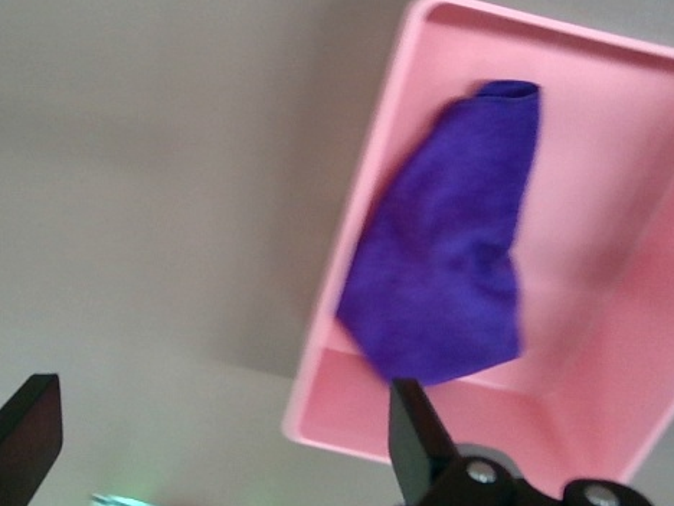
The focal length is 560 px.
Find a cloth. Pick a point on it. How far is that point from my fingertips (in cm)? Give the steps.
Where the fingertips would meet: pixel (231, 389), depth ≈ 16.4 cm
Cloth: pixel (447, 257), depth ≈ 41.6 cm
Forward = object depth - fingertip depth = 41.6 - 16.4 = 25.2 cm
Right of the fingertips ≈ 14.4 cm
Down from the fingertips ≈ -0.7 cm
Total distance = √(forward² + right² + down²) = √(25.2² + 14.4² + (-0.7)²) = 29.0 cm
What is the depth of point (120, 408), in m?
0.556
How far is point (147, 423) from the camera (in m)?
0.559
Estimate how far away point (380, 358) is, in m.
0.466
